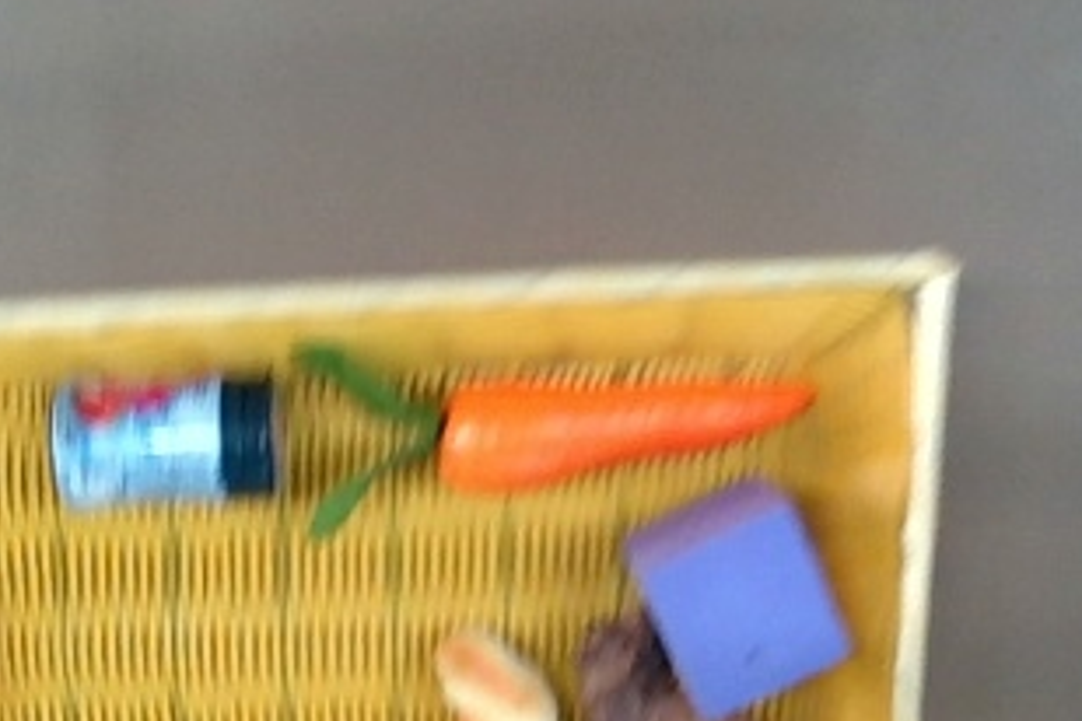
Prompt: Determine the bigger item in real life: the yellow basket near (138, 708) or the small labelled bottle.
Response: the yellow basket

Prompt: which direction does the purple cube near (737, 593) need to be dragged to reach the yellow basket near (138, 708), right or left?
Response: left

Prompt: which direction does the small labelled bottle need to be dragged to reach the purple cube near (737, 593), right or left?
Response: right

Prompt: Is the purple cube near (737, 593) thinner than 100 millimeters across?
Response: yes

Prompt: If the robot picked up the yellow basket near (138, 708), which way would it have to carry it in the image to reach the purple cube near (737, 593), down or up?
Response: up

Prompt: If you start at the small labelled bottle and move toward the yellow basket near (138, 708) in the picture, do you go down or up?
Response: down

